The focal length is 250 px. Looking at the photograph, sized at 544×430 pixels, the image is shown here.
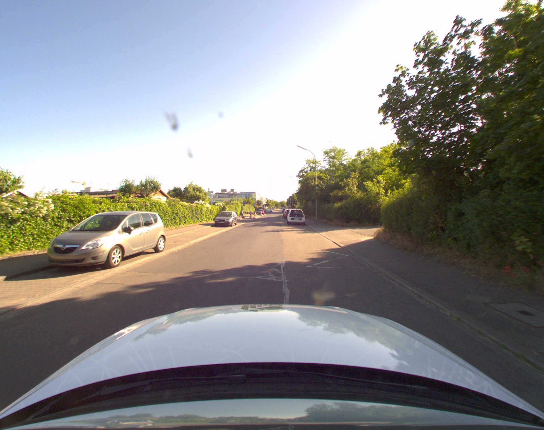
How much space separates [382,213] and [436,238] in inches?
143

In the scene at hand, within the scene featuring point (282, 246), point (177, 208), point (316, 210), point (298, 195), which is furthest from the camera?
point (298, 195)

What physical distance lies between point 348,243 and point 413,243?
288 cm

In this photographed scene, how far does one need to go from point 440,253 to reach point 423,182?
7.85 ft

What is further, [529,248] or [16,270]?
[16,270]

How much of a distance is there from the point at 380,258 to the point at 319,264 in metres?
2.12

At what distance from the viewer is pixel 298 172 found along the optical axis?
42.0 meters

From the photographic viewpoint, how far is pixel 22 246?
320 inches

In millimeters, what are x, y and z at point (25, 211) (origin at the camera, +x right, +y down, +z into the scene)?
(-8223, -118, 8014)

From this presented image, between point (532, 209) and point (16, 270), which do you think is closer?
point (532, 209)

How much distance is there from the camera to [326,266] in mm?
6795

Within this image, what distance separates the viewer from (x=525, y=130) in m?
4.29

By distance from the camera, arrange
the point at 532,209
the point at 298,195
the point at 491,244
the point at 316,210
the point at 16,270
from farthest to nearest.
the point at 298,195
the point at 316,210
the point at 16,270
the point at 491,244
the point at 532,209

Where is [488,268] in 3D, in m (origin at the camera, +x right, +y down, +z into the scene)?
(4.44, 1.08, 5.55)

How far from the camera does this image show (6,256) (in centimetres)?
717

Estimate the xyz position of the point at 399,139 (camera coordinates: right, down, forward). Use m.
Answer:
(3.61, -2.13, 7.42)

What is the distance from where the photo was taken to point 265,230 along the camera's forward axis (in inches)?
703

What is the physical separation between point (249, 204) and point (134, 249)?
67.3m

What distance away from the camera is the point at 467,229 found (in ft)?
20.1

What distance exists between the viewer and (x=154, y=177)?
706 inches

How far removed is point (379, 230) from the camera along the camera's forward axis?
12229 millimetres

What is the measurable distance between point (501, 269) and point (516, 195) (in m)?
1.41

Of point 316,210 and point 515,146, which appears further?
point 316,210
